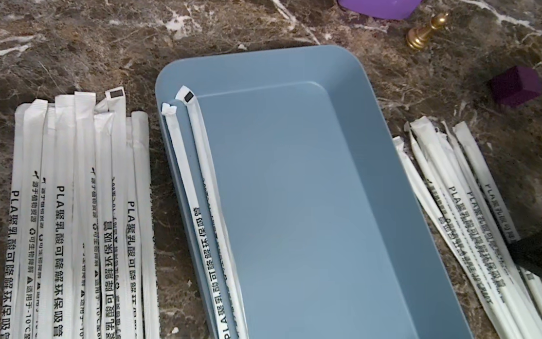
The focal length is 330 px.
I'd like to know the distance between the straws at [68, 250] and the spot at [380, 318].
1. 531mm
2. 2473mm
3. 1146mm
4. 246mm
-> 4
I'd like to know the distance between the spot at [229, 197] and the spot at [518, 16].
1. 1028mm
2. 711mm
3. 492mm
-> 3
I'd like to know the distance between the spot at [65, 163] and the spot at [63, 101].
1. 45mm
2. 72mm
-> 1
I'd like to know the distance between the spot at [424, 137] and the spot at [40, 320].
1. 350mm
2. 183mm
-> 1
Next: the spot at [380, 318] or the straws at [68, 250], which is closer to the camera?
1. the spot at [380, 318]
2. the straws at [68, 250]
-> 2
What's the depth of the spot at [518, 16] in this frame?
1. 1003mm
2. 524mm
3. 274mm
4. 143mm
-> 2
Please report the distance between the lens and the spot at [63, 101].
1. 218mm
2. 118mm
3. 64mm
4. 34mm
-> 1
